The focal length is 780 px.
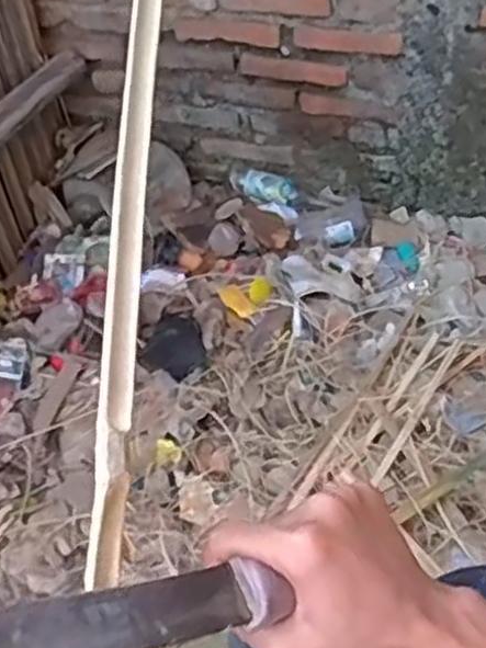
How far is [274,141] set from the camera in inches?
65.57

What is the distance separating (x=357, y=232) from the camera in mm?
1621

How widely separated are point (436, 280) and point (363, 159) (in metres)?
0.308

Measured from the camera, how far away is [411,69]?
1.428 meters

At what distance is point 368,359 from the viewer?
1366 millimetres

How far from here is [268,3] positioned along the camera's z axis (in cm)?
144.7

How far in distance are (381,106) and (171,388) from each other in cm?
68.5

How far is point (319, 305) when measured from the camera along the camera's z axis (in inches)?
58.17

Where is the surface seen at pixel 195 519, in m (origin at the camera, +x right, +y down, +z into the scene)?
(-0.066, 0.285, 1.192)

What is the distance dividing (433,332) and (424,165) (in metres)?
0.385

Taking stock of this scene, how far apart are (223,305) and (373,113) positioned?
0.488 meters

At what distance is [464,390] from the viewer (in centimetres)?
129.9

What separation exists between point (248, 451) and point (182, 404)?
5.46 inches

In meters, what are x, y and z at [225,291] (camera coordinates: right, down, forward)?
(-0.030, -0.065, 1.469)

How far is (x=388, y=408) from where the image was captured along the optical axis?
127.5 cm

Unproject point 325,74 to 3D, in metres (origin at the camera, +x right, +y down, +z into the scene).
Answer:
(0.164, -0.497, 1.499)

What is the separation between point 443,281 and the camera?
1.488 meters

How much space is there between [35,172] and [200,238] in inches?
14.24
